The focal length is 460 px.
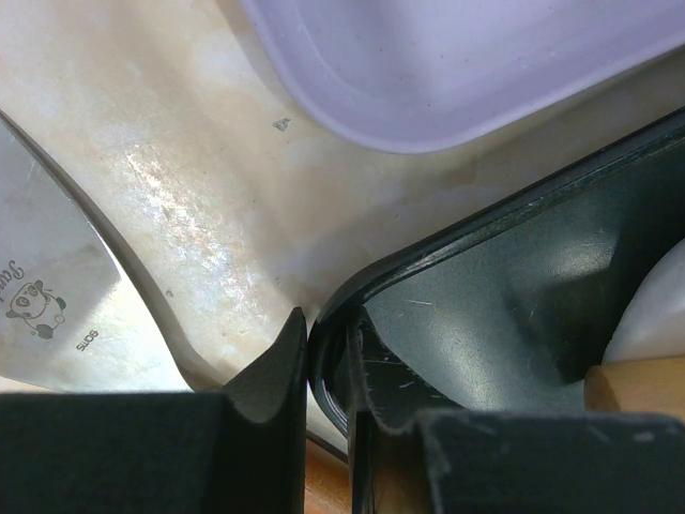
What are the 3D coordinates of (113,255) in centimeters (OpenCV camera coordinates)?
(-6.8, 0.0, 13.5)

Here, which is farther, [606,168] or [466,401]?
[466,401]

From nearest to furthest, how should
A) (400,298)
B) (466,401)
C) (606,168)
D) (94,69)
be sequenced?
(94,69)
(606,168)
(400,298)
(466,401)

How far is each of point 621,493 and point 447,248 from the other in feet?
0.364

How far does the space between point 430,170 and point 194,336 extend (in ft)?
0.305

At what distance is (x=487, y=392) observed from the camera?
0.583 ft

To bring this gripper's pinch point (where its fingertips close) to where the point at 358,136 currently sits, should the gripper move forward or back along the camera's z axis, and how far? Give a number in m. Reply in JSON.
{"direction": "back", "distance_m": 0.040}

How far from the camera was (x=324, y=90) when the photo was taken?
115 millimetres

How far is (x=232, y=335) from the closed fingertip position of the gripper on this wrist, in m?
0.034

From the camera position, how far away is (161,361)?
15.2cm

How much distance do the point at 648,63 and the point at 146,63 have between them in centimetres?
12.8

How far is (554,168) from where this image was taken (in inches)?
5.28

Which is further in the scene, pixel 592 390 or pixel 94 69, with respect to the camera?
pixel 592 390

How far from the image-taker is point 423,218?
0.139m

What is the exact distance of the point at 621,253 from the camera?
0.149 metres

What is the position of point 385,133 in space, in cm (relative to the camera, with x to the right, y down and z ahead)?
(1.1, -3.0, 11.4)

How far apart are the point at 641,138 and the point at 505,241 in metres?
0.045

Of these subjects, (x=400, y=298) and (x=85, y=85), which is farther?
(x=400, y=298)

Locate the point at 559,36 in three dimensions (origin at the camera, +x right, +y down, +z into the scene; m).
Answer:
(0.053, -0.054, 0.114)

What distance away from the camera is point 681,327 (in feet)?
0.481

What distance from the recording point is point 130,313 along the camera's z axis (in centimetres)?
14.2

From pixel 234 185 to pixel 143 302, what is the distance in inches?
1.92

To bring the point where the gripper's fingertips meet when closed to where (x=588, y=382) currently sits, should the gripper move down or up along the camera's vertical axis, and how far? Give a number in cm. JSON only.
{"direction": "down", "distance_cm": 2.6}

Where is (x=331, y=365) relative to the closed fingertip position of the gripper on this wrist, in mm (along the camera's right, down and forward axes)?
(0, 16, 1)

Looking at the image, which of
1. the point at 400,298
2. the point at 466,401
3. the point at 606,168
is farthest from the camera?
the point at 466,401

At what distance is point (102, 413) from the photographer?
33 mm

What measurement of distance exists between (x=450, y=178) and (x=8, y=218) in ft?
0.409
